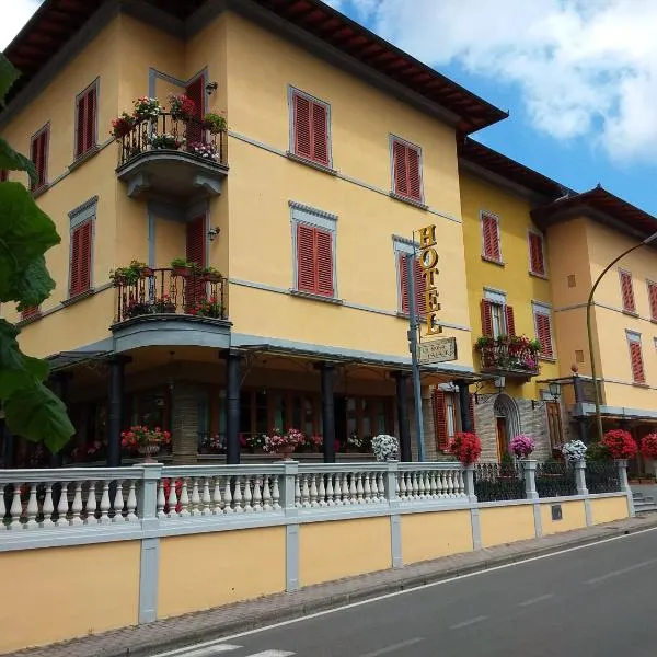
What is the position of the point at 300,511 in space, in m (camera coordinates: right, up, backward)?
(-0.43, -2.84, -11.70)

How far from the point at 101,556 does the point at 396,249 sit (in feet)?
40.9

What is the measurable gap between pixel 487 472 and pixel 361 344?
13.7 ft

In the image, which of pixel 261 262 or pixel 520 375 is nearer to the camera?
pixel 261 262

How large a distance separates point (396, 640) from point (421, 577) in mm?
4286

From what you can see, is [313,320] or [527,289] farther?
[527,289]

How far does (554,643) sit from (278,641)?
294cm

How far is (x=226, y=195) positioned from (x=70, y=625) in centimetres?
948

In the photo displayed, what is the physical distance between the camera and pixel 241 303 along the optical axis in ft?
50.8

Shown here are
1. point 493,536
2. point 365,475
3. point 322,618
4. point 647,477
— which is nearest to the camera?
point 322,618

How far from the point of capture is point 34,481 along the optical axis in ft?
27.9

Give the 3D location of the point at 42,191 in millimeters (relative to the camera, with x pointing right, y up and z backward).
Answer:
(-7098, 3406, -18719)

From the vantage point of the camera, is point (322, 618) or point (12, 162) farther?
point (322, 618)

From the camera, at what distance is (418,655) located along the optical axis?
281 inches

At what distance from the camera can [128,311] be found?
48.6 feet

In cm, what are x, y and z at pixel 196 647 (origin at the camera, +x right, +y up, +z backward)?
(-146, -352, -834)

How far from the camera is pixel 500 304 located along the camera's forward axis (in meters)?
25.2

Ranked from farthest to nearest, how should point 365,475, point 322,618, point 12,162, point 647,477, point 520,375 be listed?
point 647,477
point 520,375
point 365,475
point 322,618
point 12,162

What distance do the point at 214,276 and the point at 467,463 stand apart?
20.7 ft

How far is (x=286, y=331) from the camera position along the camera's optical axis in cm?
1633

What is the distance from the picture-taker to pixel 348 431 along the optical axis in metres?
19.8

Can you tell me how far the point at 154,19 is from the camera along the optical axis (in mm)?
17016

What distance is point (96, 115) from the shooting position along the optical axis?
55.9ft
